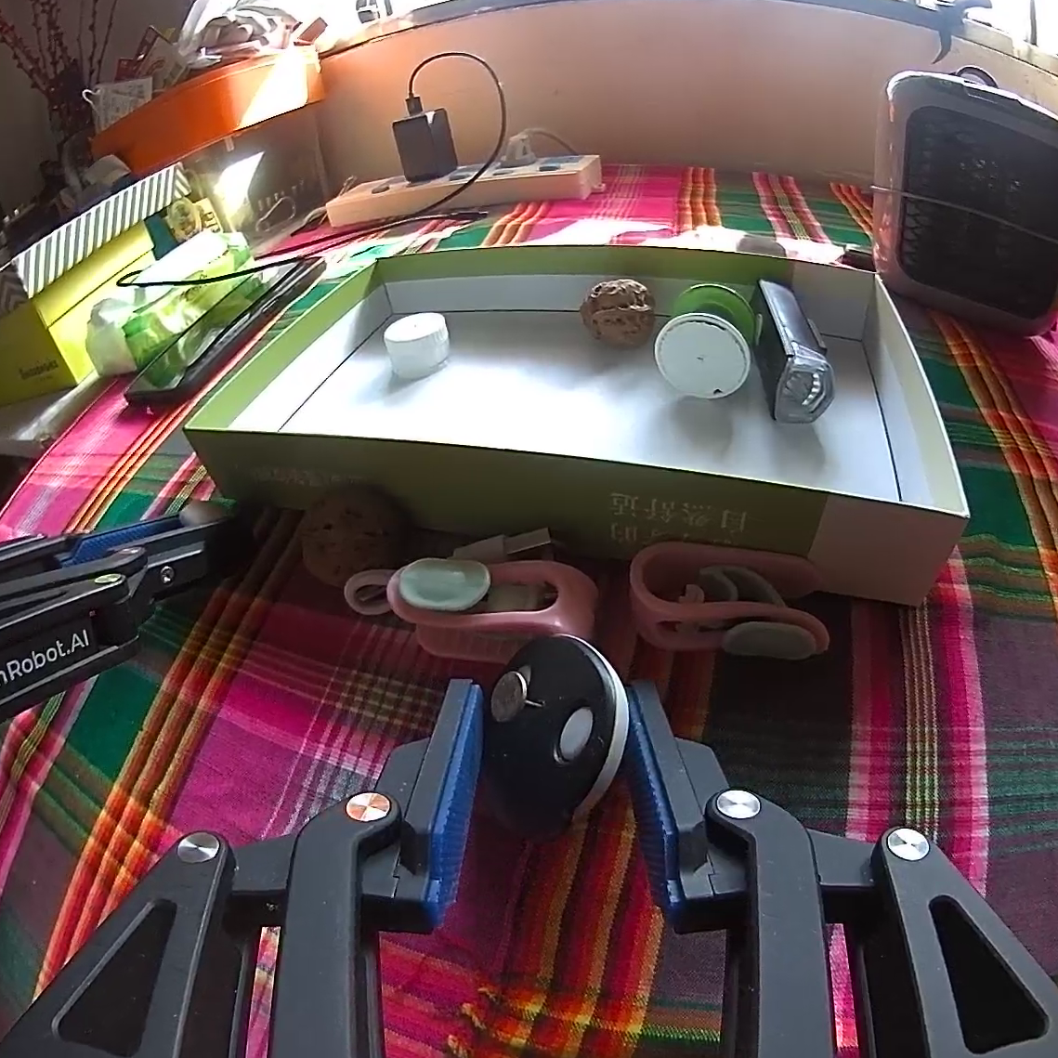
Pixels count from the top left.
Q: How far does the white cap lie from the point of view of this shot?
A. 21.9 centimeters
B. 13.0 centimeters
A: A.
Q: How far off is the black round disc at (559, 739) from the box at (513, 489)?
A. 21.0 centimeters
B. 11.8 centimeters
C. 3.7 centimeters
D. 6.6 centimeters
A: D.
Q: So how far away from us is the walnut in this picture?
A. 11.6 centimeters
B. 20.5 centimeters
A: B.
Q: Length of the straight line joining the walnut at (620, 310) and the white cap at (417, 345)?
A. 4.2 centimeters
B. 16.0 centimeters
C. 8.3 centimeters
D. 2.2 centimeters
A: C.
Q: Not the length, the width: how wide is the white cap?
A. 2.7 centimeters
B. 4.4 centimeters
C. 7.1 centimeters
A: A.
